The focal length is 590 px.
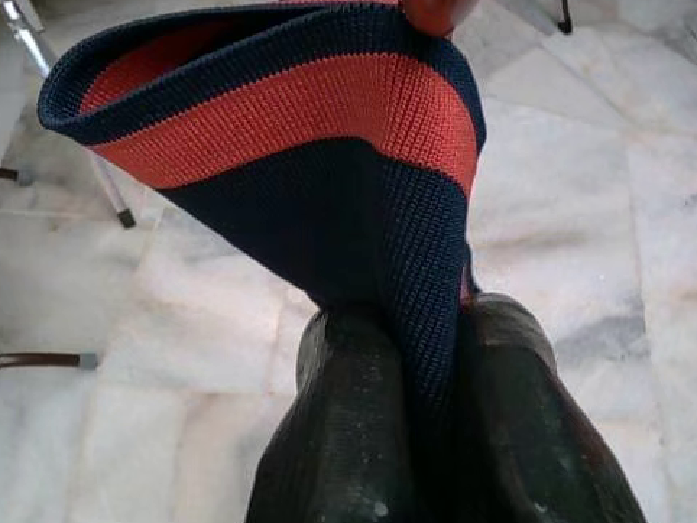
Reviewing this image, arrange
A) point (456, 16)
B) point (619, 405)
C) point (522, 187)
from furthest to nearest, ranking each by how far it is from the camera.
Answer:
point (522, 187)
point (619, 405)
point (456, 16)

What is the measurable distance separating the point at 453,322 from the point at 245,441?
2.616 feet

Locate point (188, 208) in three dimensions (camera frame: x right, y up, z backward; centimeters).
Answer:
(-2.6, 0.8, -9.6)

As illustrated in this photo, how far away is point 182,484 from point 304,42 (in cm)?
81.6

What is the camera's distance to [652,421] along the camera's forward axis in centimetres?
80.4

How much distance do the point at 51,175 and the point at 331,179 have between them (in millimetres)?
1167

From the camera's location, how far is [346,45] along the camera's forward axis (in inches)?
2.84

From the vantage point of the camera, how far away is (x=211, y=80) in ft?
0.26

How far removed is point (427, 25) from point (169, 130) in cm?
3.8

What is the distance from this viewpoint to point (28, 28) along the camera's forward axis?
0.89m

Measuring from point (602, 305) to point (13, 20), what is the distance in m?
0.98

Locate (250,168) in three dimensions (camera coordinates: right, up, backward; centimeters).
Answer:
(-1.4, 1.4, -8.8)

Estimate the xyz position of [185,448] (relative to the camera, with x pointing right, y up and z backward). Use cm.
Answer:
(-22.7, -26.3, -81.2)

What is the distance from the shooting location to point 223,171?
0.291 ft

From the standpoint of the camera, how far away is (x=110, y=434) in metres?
0.83

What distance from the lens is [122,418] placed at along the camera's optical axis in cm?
84.1

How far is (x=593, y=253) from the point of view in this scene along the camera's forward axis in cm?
94.9

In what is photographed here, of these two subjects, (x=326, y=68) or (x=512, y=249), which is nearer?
(x=326, y=68)

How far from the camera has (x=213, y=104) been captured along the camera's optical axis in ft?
0.26

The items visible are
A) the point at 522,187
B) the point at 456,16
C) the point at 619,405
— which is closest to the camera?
the point at 456,16

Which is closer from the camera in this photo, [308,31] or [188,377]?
[308,31]

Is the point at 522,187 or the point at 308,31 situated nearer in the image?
the point at 308,31
